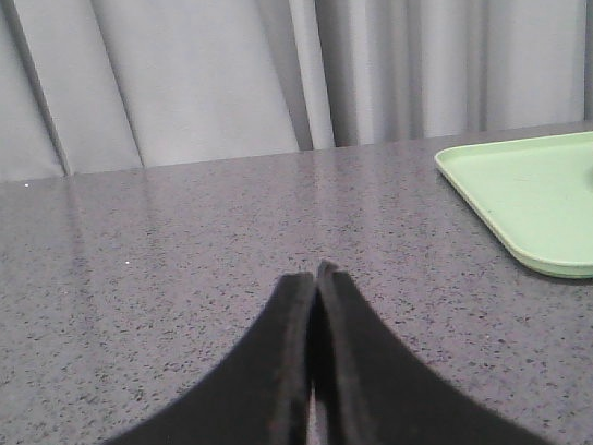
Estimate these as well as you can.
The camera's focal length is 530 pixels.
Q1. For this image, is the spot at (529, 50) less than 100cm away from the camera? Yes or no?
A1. Yes.

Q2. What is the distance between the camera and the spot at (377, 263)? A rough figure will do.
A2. Around 36cm.

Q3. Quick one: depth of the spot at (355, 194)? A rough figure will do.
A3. Around 49cm.

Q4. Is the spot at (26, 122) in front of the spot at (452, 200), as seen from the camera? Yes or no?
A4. No.

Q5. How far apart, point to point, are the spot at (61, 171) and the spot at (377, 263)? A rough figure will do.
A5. Around 47cm.

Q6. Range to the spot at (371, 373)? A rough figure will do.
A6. Around 8cm.

